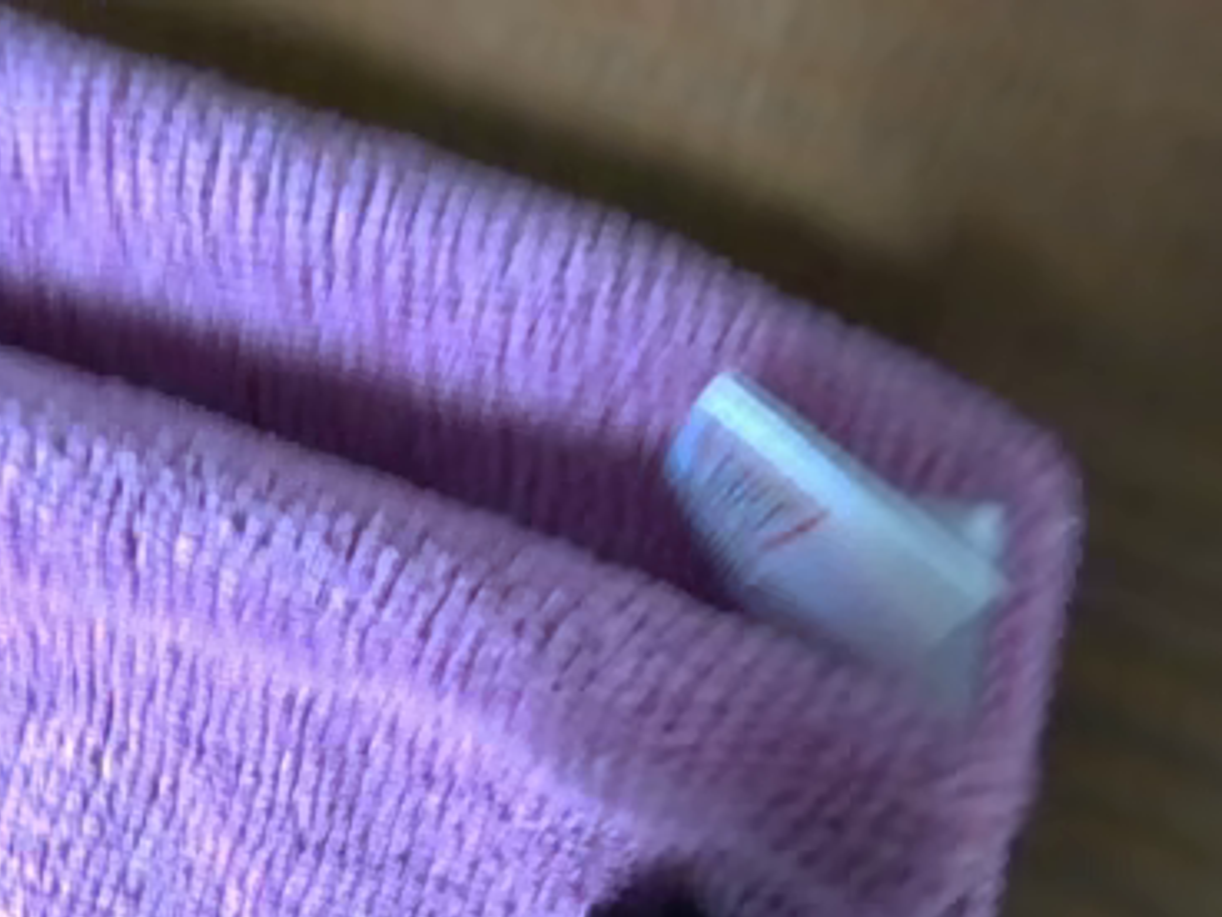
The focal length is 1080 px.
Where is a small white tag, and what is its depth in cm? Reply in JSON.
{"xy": [855, 563], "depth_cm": 8.1}
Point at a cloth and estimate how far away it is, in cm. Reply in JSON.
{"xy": [177, 669], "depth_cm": 9.5}
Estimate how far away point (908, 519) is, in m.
0.08
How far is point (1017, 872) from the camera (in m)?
0.09
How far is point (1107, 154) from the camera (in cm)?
7.9
